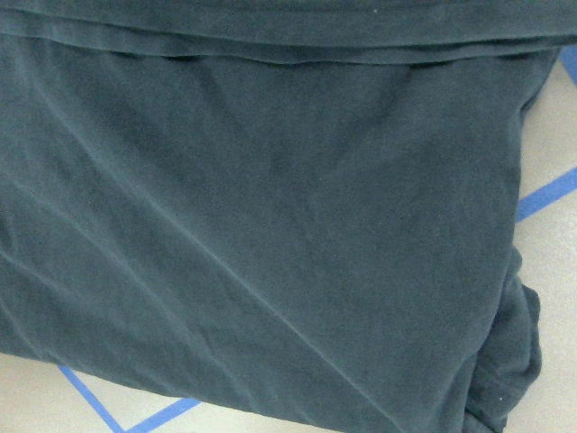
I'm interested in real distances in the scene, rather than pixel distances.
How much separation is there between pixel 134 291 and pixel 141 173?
3.55 inches

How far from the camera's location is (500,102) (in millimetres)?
204

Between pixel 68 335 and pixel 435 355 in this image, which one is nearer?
pixel 435 355

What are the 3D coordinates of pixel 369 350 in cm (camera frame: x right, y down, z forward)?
(4.7, 8.1, 24.9)

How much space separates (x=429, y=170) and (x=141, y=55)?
0.175 m

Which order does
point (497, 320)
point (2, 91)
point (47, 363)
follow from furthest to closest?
point (47, 363) → point (2, 91) → point (497, 320)

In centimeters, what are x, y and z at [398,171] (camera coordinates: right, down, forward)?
(5.8, -2.3, 22.3)

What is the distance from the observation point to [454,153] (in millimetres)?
214

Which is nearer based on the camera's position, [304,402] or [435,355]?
[435,355]

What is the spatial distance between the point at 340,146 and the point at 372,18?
0.065m

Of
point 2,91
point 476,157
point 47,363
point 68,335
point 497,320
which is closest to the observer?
point 476,157

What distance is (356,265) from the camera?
24.3 centimetres

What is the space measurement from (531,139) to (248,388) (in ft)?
0.758

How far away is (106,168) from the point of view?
26.3 centimetres

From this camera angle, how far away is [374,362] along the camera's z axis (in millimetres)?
249

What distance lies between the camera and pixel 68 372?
1.111 ft

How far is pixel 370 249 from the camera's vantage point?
0.238 meters

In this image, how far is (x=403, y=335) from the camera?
0.242 metres

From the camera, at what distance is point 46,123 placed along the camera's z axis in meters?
0.270

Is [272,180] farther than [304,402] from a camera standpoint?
No

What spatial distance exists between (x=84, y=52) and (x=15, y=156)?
8.8cm

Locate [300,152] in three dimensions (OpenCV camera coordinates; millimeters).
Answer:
(6, -35, 234)
